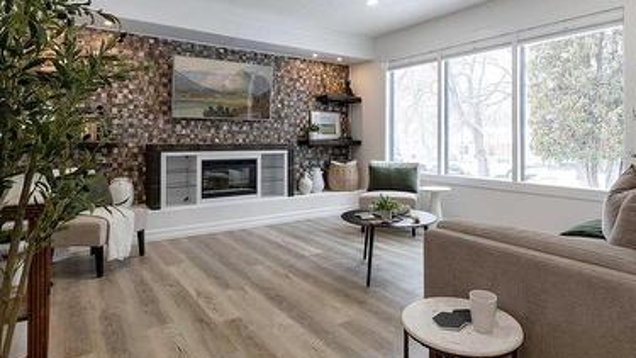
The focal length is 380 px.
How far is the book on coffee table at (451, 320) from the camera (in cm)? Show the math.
Edges: (433, 321), (471, 315)
True span ≈ 14.4 cm
Apparent span = √((471 − 433)² + (321 − 315)²) = 38 px
Depth = focal length × true span ÷ apparent span = 380 × 14.4 ÷ 38 = 144.0 cm
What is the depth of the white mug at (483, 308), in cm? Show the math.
Edges: (483, 289), (483, 333)
True span ≈ 15.5 cm
Apparent span = 333 − 289 = 44 px
Depth = focal length × true span ÷ apparent span = 380 × 15.5 ÷ 44 = 133.9 cm
